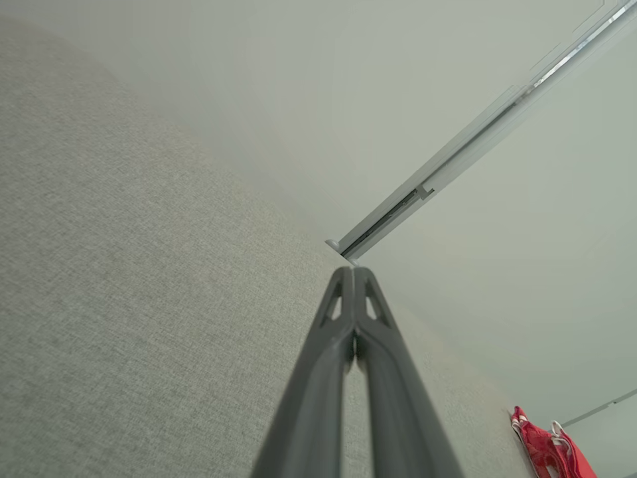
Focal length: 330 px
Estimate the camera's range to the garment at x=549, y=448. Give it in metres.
0.430 metres

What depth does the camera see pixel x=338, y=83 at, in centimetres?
67.0 centimetres

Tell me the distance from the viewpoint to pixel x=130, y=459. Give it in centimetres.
15.9 centimetres

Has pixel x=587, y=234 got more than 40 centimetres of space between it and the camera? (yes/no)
yes

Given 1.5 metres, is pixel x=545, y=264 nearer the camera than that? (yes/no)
yes

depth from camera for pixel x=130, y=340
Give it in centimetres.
19.5 centimetres

